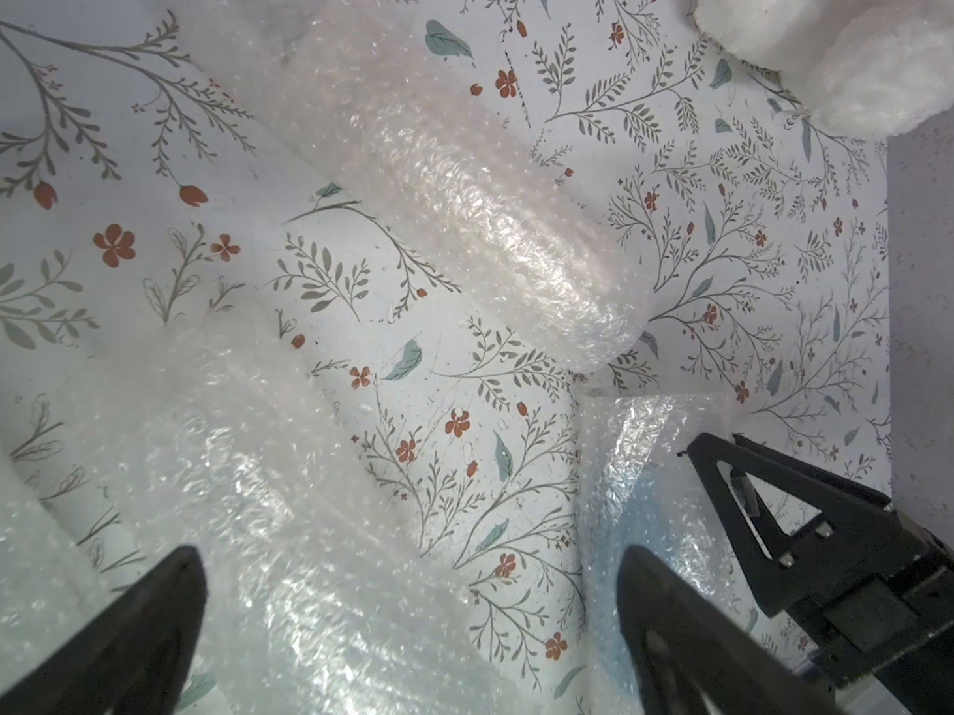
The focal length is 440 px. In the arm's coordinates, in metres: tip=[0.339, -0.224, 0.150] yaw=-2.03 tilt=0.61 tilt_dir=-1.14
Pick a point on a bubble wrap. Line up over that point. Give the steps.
Bubble wrap: at (288, 32)
Where the gripper would land: (334, 462)
Error right in the image ≈ -0.015 m
Error up in the image ≈ 0.157 m
Image right, in the arm's axes = (cos(yaw), sin(yaw)) = (cos(-2.03), sin(-2.03)) = (-0.443, -0.896)
Image up, in the arm's axes = (-sin(yaw), cos(yaw)) = (0.896, -0.443)
Move = error right × image right + error up × image up = -0.015 × (-0.443, -0.896) + 0.157 × (0.896, -0.443) = (0.147, -0.056) m
Goal = tip + move = (0.339, -0.224) + (0.147, -0.056) = (0.486, -0.280) m
Distance to move = √(0.147² + (-0.056)²) = 0.157 m
Lined up before moving (within 0.02 m)? 0.157 ≥ 0.02, so no
